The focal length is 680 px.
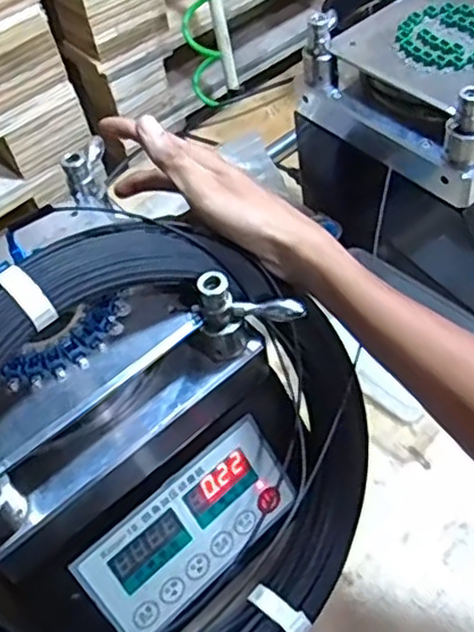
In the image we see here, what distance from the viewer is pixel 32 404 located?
1.433ft

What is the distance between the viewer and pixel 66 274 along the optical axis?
41.6 cm

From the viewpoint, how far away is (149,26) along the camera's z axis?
0.966 m

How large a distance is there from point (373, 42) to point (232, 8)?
0.491 m

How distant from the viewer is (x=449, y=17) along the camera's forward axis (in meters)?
0.620

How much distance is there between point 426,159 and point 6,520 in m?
0.421

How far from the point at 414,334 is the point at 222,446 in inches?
6.73

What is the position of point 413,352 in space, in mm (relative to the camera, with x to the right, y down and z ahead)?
(107, 20, 413)

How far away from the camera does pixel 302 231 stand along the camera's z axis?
0.438 metres

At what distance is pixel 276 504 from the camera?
0.526m

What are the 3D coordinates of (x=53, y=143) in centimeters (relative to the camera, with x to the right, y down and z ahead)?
(-26.4, -25.7, 99.5)

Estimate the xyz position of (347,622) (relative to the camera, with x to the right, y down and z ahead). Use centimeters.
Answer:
(9.4, 24.8, 59.7)

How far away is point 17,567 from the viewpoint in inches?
17.88

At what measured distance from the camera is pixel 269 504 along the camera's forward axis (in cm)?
52.7

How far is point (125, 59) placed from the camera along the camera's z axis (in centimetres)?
97.8
